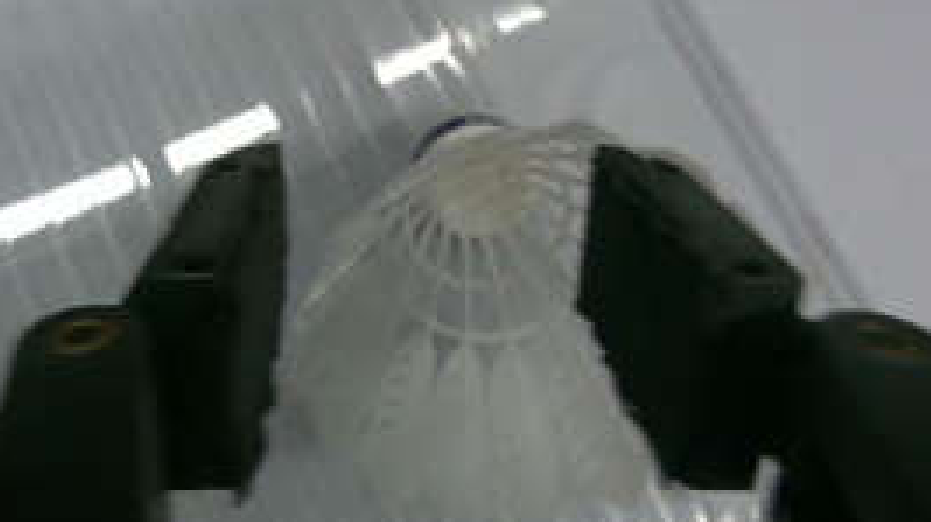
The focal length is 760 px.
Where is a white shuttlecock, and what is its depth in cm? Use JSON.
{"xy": [446, 380], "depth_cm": 16.5}
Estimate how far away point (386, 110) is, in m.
0.18
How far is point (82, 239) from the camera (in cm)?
16.8
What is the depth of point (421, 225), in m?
0.17
